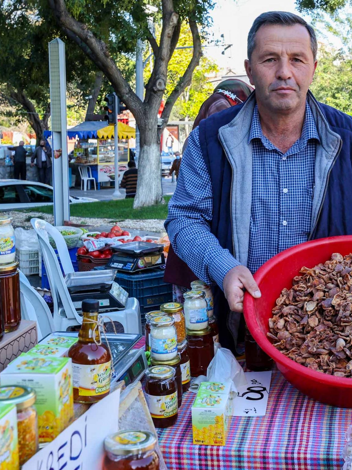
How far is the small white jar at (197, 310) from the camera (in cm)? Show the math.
Opposite edges: (193, 290), (197, 330)
True span: about 14.6 cm
Span in pixels = sqrt((197 - 193)^2 + (330 - 290)^2) = 40 px
Focal length: about 670 px
Distance from the camera = focal length * true span / span in pixels = 670 * 14.6 / 40 = 244.6 cm
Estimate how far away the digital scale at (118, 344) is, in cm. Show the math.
Opposite edges: (41, 342), (143, 346)
True span: about 36.3 cm
Span in pixels = sqrt((143 - 41)^2 + (346 - 342)^2) = 102 px
Distance from the camera = focal length * true span / span in pixels = 670 * 36.3 / 102 = 238.4 cm
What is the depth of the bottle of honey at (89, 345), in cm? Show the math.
Opposite edges: (83, 300), (96, 402)
True span: about 26.7 cm
Span in pixels = sqrt((96 - 83)^2 + (402 - 300)^2) = 103 px
Distance from the camera = focal length * true span / span in pixels = 670 * 26.7 / 103 = 173.7 cm
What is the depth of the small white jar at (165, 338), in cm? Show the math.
Opposite edges: (161, 315), (164, 361)
True span: about 14.6 cm
Span in pixels = sqrt((164 - 161)^2 + (361 - 315)^2) = 46 px
Distance from the camera = focal length * true span / span in pixels = 670 * 14.6 / 46 = 212.7 cm
